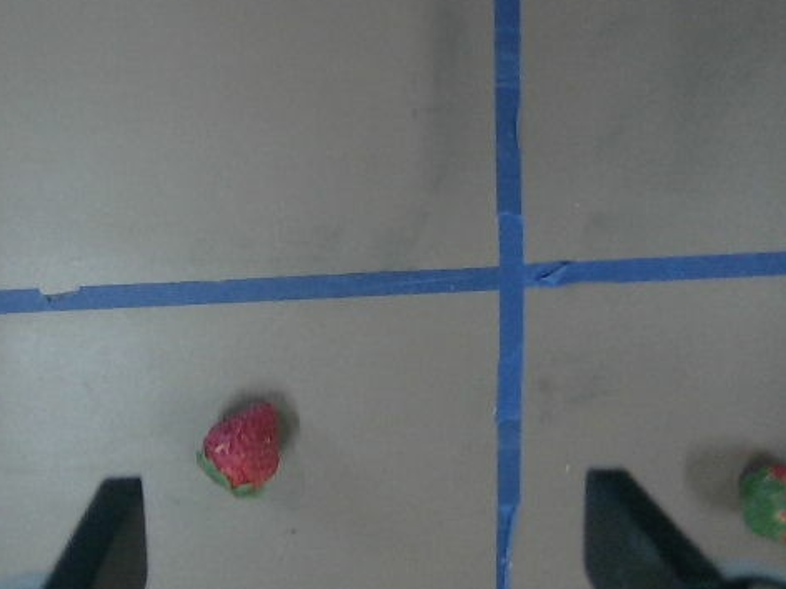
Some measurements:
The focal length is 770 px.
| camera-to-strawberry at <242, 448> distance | 30 cm |
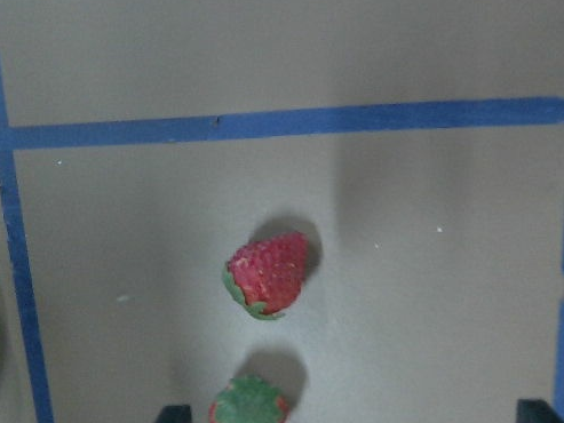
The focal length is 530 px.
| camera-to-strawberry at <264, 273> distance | 19 cm |
